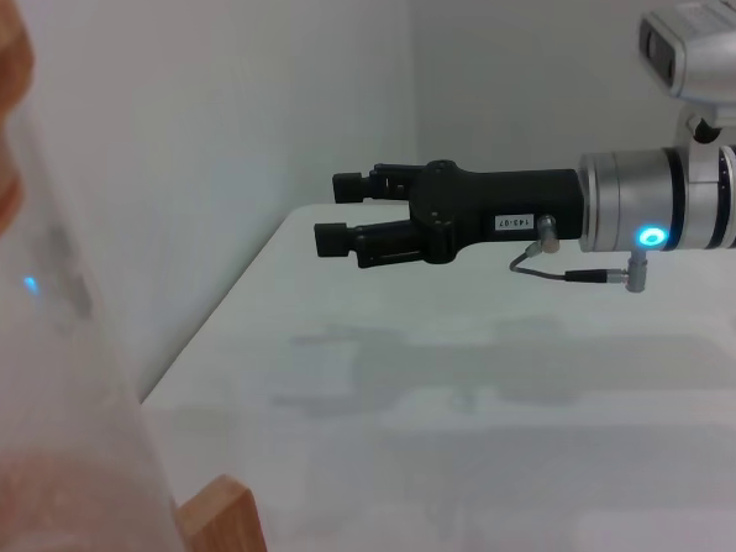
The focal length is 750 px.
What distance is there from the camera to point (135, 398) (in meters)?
0.527

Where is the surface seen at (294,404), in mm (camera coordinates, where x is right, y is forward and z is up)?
(-50, 511, -87)

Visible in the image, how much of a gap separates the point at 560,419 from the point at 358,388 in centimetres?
13.5

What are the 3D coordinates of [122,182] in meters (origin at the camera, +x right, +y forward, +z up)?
(-0.167, 0.514, 0.064)

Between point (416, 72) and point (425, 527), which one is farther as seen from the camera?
point (416, 72)

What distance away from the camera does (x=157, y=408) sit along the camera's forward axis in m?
0.527

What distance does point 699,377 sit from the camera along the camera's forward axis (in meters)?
0.487

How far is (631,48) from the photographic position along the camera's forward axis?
3.156ft

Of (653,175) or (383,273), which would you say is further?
(383,273)

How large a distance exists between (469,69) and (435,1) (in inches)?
3.98

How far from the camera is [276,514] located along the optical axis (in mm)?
431

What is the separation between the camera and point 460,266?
0.645 meters

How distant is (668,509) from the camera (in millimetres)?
401

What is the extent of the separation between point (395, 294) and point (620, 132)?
55.6 cm

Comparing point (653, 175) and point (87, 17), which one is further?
point (87, 17)

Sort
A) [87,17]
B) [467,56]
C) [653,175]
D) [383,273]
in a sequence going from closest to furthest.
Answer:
1. [653,175]
2. [87,17]
3. [383,273]
4. [467,56]

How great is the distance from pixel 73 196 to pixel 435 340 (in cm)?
26.5

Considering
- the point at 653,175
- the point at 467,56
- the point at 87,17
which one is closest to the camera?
the point at 653,175

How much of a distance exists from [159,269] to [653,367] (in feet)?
1.164

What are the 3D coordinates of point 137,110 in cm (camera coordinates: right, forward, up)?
(-16.1, 52.8, 11.6)

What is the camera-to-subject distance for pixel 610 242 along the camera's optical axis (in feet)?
1.152

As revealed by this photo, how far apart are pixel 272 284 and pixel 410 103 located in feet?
1.749

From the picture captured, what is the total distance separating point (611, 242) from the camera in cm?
35.1
